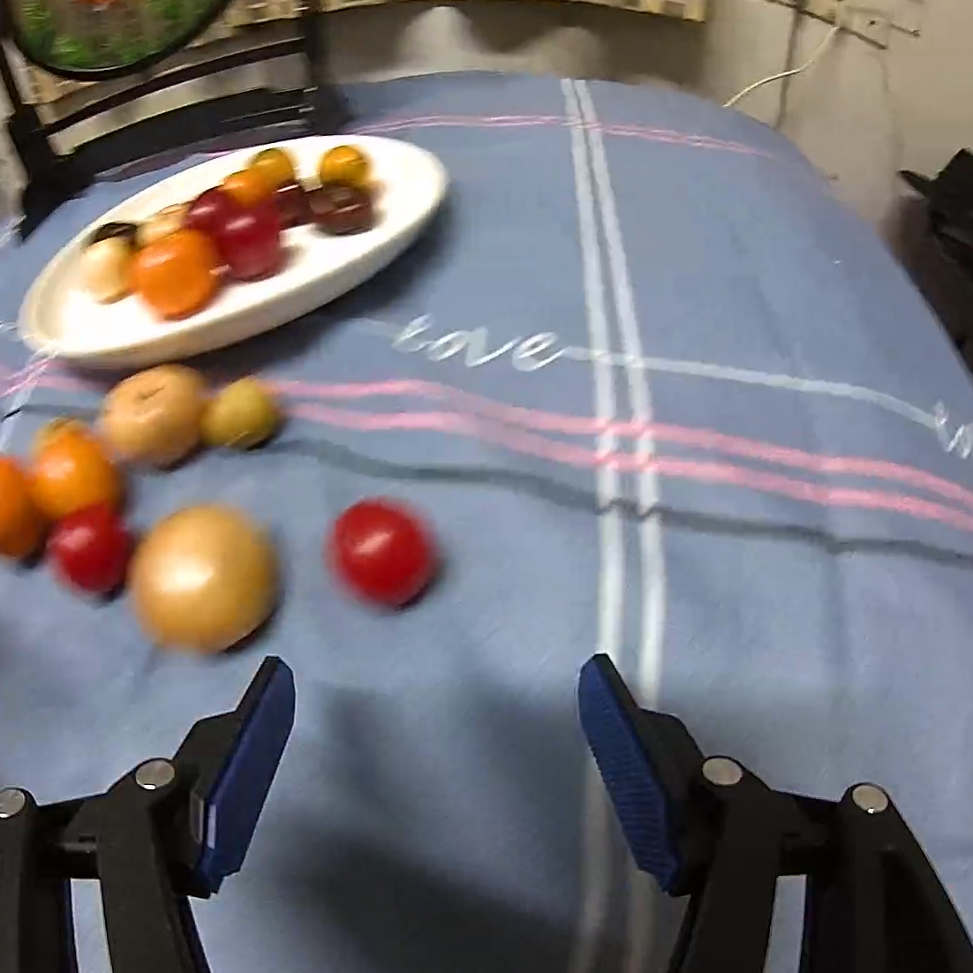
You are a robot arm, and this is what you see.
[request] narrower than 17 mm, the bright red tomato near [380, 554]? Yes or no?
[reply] no
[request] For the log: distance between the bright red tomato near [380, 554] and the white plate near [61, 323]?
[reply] 257 mm
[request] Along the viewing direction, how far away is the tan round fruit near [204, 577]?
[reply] 141 mm
